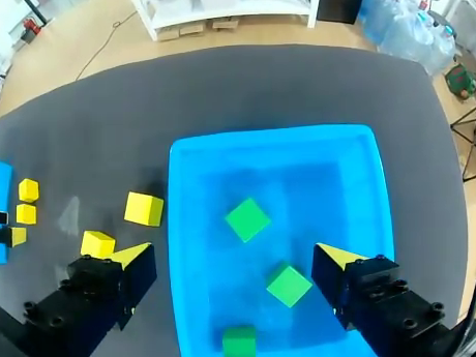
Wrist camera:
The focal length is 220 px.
the green cube at (x=247, y=218) width estimate	28 mm
the yellow cube at (x=144, y=209) distance to camera	201 mm
the green cube at (x=247, y=218) camera depth	183 mm
